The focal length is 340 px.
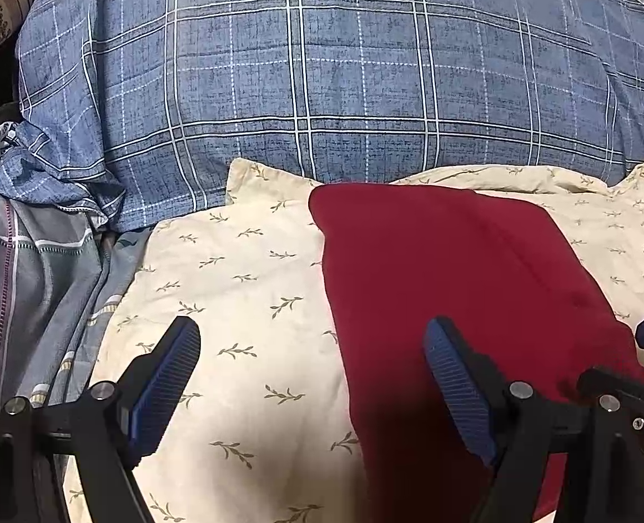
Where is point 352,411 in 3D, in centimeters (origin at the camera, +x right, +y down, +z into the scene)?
(1.4, 6.8, 14.4)

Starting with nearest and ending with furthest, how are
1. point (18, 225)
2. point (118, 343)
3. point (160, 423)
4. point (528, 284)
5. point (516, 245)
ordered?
1. point (160, 423)
2. point (528, 284)
3. point (516, 245)
4. point (118, 343)
5. point (18, 225)

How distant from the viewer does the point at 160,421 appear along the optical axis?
7.8 cm

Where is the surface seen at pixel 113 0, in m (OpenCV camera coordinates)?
(-0.282, -0.343, 0.293)

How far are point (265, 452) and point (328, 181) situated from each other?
11.99 inches

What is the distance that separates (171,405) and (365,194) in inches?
8.04

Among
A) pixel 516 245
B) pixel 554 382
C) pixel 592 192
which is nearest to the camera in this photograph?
pixel 554 382

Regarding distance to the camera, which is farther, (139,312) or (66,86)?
(66,86)

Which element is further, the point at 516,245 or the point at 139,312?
the point at 139,312

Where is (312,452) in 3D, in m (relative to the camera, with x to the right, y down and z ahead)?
(-0.005, 0.103, 0.164)

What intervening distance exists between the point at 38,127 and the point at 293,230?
379 millimetres

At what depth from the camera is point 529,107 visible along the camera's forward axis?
35.6 centimetres

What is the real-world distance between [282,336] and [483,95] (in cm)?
36.3

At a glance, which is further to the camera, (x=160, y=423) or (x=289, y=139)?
(x=289, y=139)

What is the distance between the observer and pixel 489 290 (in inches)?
7.15

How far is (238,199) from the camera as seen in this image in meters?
0.369

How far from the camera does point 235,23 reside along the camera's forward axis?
32.2cm

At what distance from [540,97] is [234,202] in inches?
16.59

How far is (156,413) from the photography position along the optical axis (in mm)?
77

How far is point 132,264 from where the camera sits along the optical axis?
306 millimetres

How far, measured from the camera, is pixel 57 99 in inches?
12.64

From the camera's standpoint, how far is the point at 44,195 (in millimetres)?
302

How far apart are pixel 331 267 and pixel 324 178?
210 millimetres
